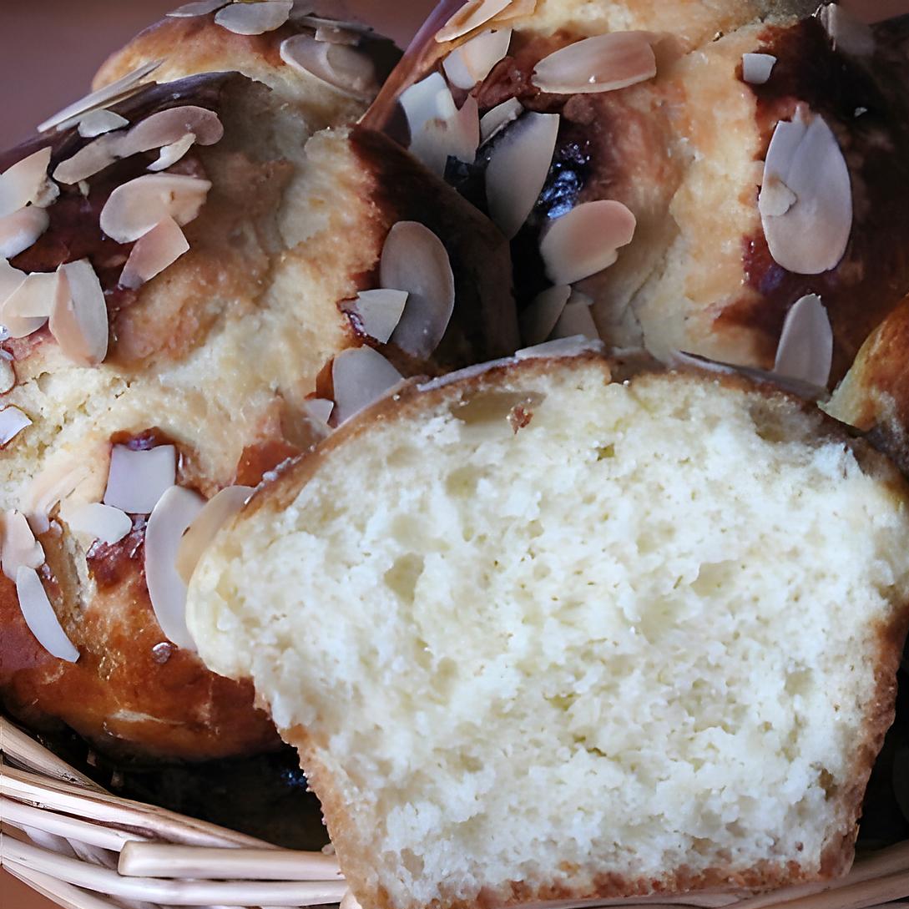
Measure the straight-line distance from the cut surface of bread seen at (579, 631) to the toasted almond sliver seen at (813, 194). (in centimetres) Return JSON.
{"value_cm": 6.6}
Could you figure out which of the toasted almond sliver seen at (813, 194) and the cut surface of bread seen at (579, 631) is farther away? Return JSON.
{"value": "toasted almond sliver"}
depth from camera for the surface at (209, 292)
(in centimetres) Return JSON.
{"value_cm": 18.5}
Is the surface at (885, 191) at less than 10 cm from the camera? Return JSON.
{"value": false}
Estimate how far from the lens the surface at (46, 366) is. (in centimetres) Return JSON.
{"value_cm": 18.7}
